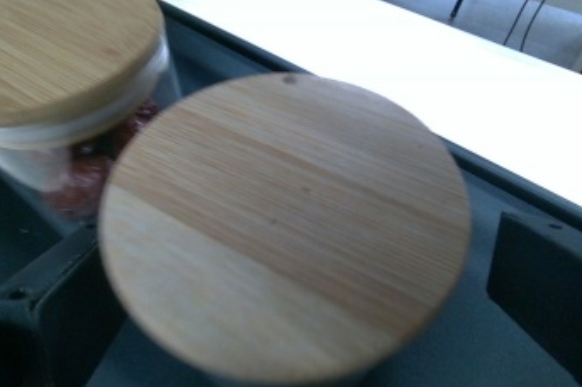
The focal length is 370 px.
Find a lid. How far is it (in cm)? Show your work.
Position in the image: (285, 214)
Edges: (100, 229), (469, 229)
Span in the image = 469 - 100 = 369 px
True span ≈ 6.6 cm
Depth = focal length · true span / span in the image = 370 · 6.6 / 369 = 6.6 cm
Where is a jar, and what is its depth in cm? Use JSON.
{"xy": [53, 82], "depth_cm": 8.9}
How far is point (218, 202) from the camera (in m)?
0.069
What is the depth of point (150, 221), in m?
0.067
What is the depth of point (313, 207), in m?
0.068
